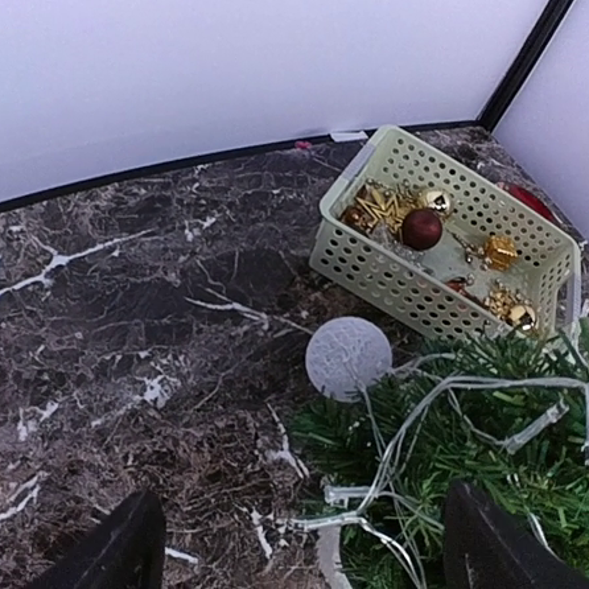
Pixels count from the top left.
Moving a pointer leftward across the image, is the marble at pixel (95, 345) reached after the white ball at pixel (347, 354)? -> yes
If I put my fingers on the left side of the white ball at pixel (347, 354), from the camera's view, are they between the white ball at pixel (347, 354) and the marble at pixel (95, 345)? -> yes
